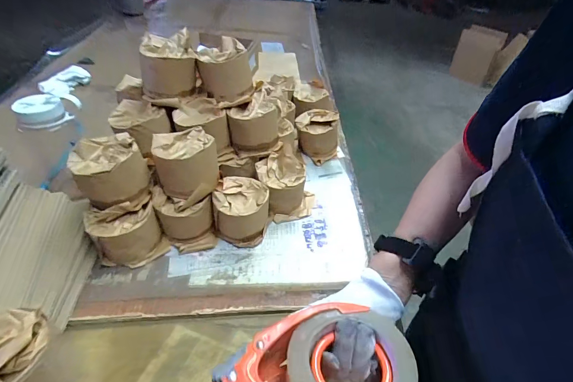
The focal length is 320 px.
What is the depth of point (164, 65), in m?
0.552
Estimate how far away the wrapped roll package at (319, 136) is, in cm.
78.3
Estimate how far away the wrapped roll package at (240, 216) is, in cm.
57.7
